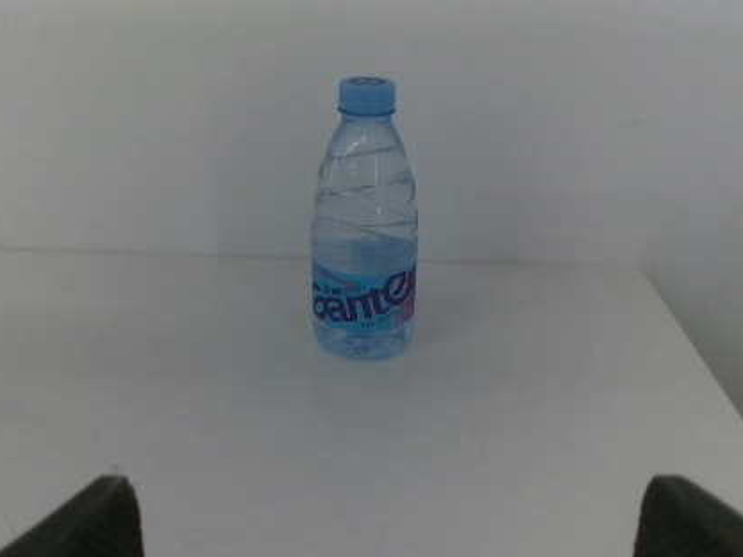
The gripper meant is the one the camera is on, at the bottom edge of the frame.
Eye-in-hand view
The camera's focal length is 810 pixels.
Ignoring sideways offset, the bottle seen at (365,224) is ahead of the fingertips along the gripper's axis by 14.4 inches.
